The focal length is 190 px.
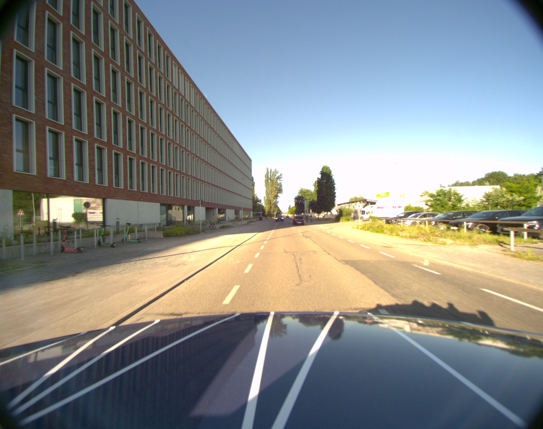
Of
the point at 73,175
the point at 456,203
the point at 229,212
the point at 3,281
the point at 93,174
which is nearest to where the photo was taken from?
the point at 3,281

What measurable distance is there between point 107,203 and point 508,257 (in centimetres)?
2282

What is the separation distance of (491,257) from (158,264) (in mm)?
12796

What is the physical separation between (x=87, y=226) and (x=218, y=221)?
53.0 feet

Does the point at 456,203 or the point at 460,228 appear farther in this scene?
the point at 456,203

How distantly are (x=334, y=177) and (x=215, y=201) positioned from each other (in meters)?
31.9

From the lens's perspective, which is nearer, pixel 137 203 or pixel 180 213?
pixel 137 203

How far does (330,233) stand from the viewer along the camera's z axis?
1957cm

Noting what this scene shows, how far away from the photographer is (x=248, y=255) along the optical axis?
8.73m

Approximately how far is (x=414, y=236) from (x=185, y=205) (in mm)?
24629

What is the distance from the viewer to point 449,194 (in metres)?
26.3

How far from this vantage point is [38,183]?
10.7m

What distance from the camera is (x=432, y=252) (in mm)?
8850

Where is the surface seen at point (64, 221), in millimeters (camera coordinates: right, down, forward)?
(-16387, 365, 15014)

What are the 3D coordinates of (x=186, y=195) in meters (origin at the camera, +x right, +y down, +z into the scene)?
(-11.51, -2.84, 25.64)

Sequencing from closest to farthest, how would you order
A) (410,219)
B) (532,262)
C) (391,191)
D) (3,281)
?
(3,281), (532,262), (410,219), (391,191)

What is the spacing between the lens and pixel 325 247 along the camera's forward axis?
10.6 m

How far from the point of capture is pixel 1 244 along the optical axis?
25.4 ft

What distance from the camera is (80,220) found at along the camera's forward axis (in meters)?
14.9

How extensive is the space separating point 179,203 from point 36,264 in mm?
17354

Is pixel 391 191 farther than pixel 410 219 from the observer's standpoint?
Yes

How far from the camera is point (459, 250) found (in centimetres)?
854

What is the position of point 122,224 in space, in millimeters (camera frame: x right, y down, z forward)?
(-12497, 687, 15920)
